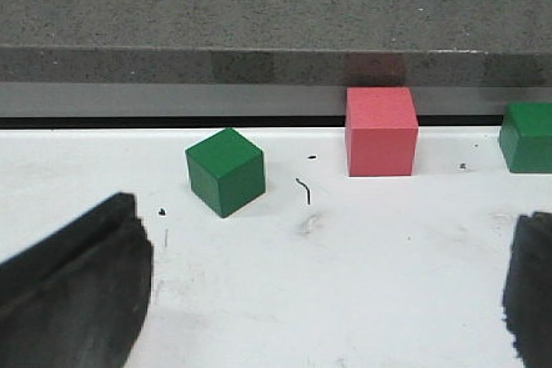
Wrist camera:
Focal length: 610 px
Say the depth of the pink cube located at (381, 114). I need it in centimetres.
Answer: About 55.2 cm from the camera.
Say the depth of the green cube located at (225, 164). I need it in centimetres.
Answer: About 51.0 cm from the camera.
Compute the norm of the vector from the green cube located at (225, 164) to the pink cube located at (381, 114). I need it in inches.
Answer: I get 5.7 in.
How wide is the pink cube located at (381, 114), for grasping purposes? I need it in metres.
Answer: Probably around 0.063 m.
